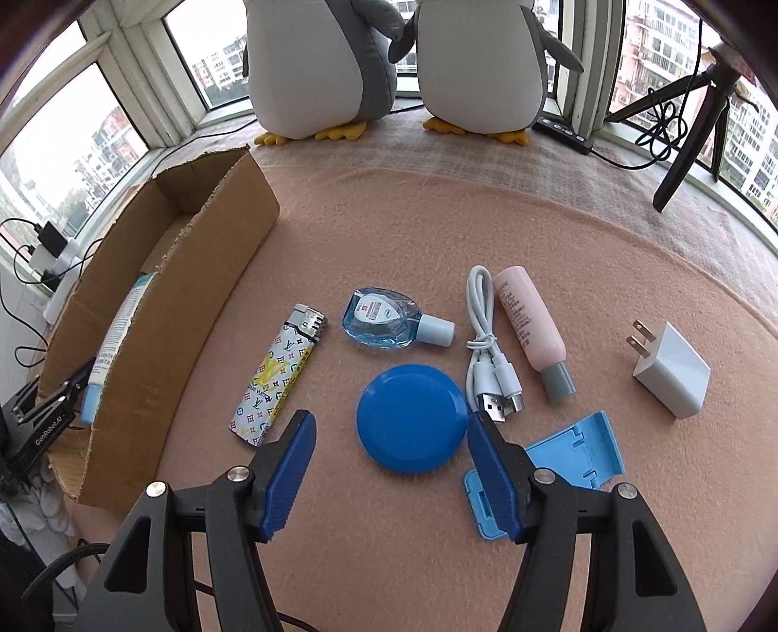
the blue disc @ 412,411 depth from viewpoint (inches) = 4.9
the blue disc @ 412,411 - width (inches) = 1.9
